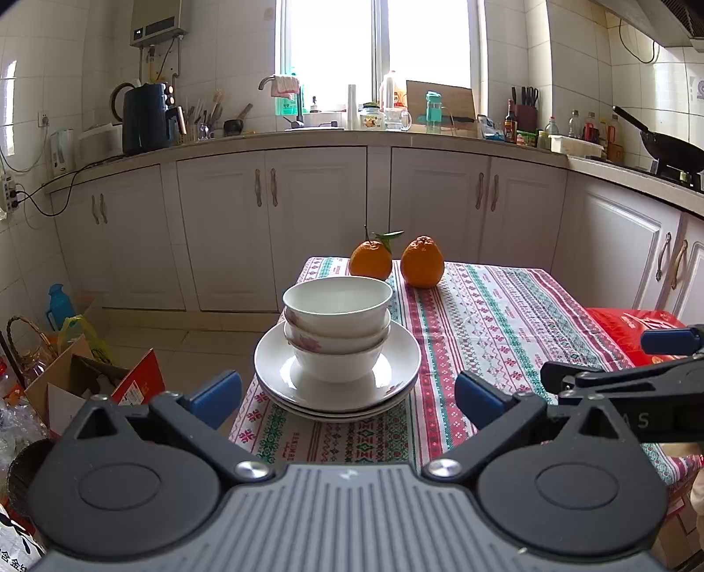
Tell me which of the striped tablecloth located at (483,317) and the surface at (260,313) sits nearer to the lens. Use a full sentence.
Measured from the camera, the closer of the striped tablecloth located at (483,317) and the surface at (260,313) is the striped tablecloth located at (483,317).
Check if the surface at (351,280) is closer to camera than the surface at (148,428). Write 1 for yes and 0 for no.
0
In three-dimensional space, how far apart are the striped tablecloth located at (483,317) and the surface at (243,191) (inches)? A rough figure will do. Use a full sentence.
A string stretched from the striped tablecloth located at (483,317) to the surface at (243,191) would measure 39 in.
Which is nearest the camera out of the surface at (448,119) and the surface at (213,450)? Use a full sentence.
From the camera's viewpoint, the closer of the surface at (448,119) and the surface at (213,450) is the surface at (213,450).
